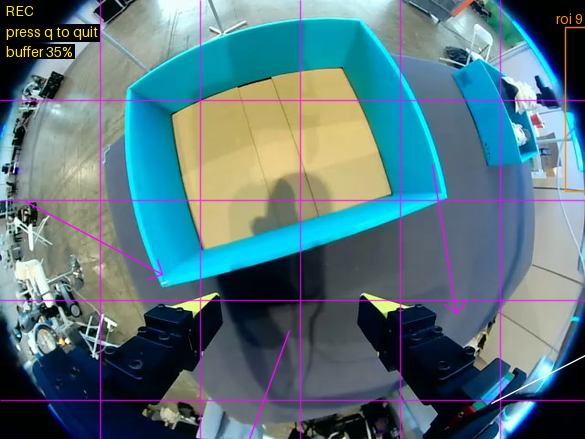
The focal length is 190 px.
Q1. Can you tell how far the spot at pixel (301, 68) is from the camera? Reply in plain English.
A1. The distance between the lens and the spot at pixel (301, 68) is 10.8 in.

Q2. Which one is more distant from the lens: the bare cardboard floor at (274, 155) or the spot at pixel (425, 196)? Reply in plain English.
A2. As for the bare cardboard floor at (274, 155) and the spot at pixel (425, 196), the farther away is the bare cardboard floor at (274, 155).

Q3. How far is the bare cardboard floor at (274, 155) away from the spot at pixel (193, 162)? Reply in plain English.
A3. Straight-line distance, the bare cardboard floor at (274, 155) to the spot at pixel (193, 162): 5.8 in.

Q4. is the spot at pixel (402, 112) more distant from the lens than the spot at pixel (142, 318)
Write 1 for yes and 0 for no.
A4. 0

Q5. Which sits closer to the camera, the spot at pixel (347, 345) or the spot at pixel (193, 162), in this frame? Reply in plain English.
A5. Comparing how far the spot at pixel (347, 345) and the spot at pixel (193, 162) are from the camera, the nearer is the spot at pixel (193, 162).

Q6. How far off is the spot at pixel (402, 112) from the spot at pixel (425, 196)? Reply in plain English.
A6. Taking depth into account, the spot at pixel (425, 196) and the spot at pixel (402, 112) are 4.7 in apart.

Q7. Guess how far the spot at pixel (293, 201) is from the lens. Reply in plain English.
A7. The estimated depth of the spot at pixel (293, 201) from the camera is 12.4 in.

